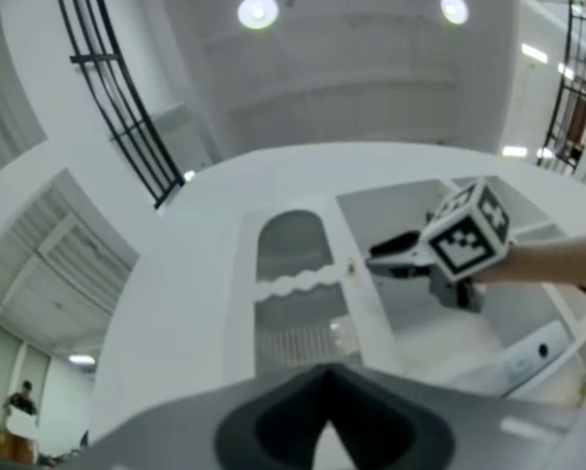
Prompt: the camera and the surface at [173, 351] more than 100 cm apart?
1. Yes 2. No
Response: 2.

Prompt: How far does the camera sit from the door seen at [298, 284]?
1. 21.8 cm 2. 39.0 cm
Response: 2.

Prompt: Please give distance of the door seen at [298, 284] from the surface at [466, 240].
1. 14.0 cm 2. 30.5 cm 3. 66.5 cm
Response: 2.

